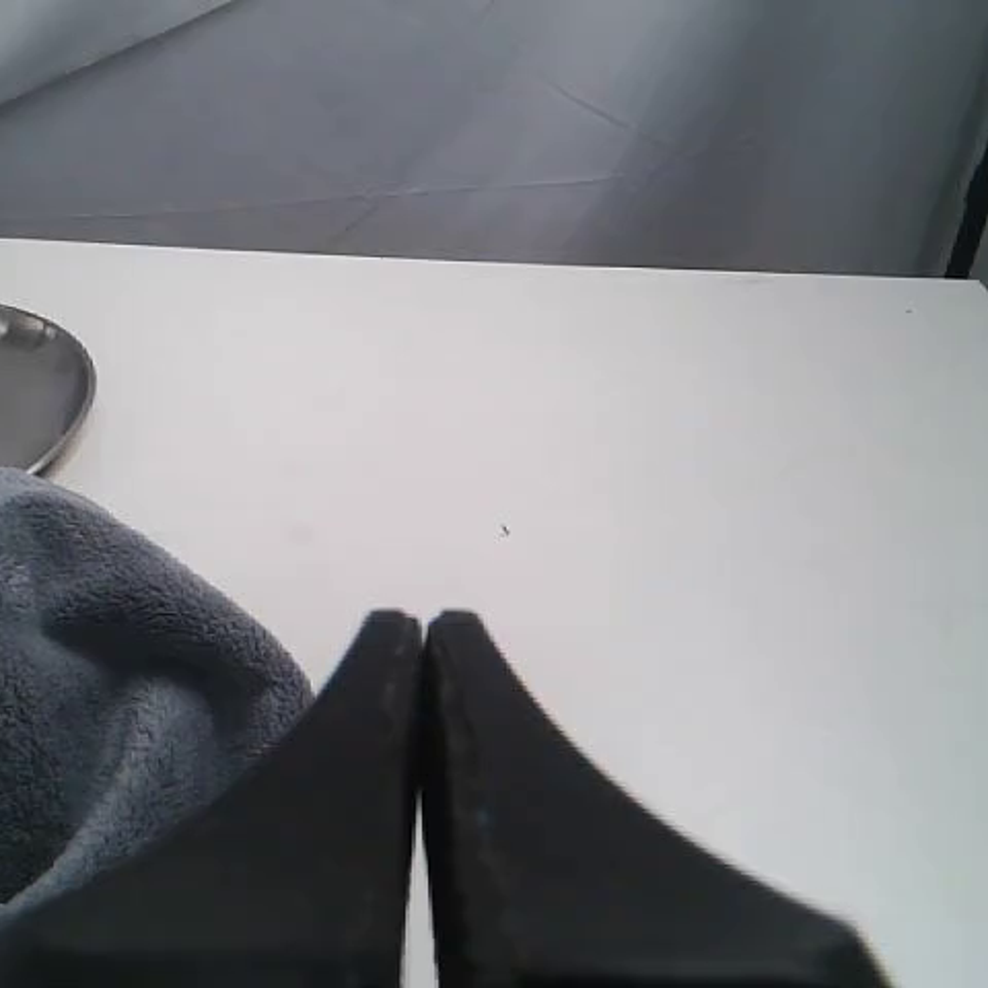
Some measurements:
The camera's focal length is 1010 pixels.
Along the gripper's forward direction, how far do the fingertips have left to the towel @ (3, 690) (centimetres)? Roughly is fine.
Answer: around 13 centimetres
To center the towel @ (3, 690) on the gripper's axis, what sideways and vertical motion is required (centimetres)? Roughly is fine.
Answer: left: 11 centimetres, down: 8 centimetres
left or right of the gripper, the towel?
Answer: left
